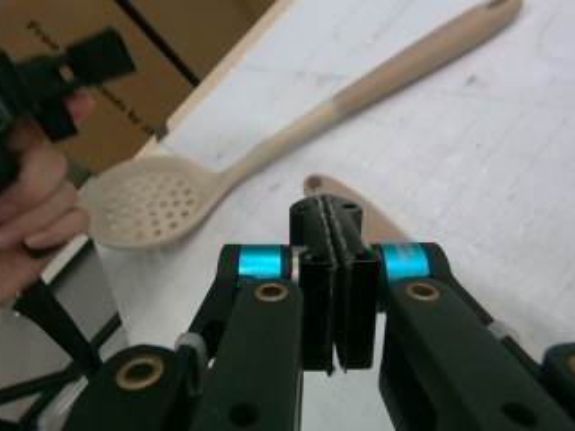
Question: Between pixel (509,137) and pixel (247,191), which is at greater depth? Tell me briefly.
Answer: Pixel (247,191) is further.

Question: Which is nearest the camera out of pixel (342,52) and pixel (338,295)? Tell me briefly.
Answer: That would be pixel (338,295).

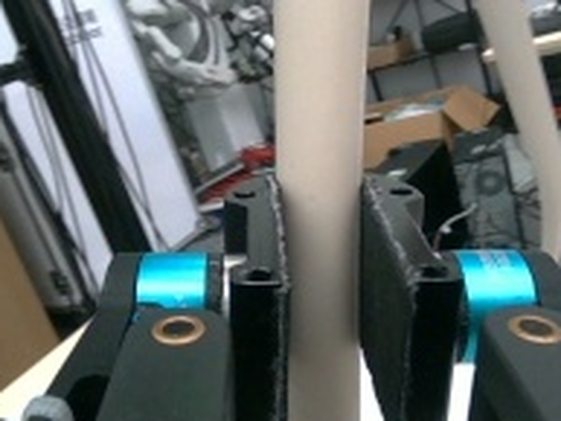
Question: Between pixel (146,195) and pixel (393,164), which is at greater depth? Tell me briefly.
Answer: Pixel (146,195) is further.

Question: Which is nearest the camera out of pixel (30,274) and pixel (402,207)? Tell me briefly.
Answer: That would be pixel (402,207).

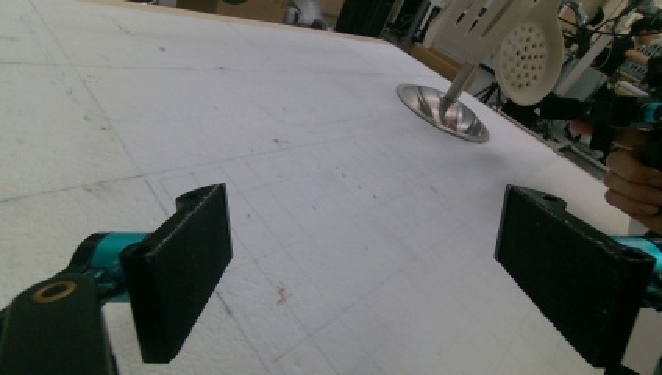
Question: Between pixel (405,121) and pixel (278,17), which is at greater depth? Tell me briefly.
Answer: Pixel (278,17) is further.

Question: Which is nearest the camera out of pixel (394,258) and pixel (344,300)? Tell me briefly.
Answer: That would be pixel (344,300).

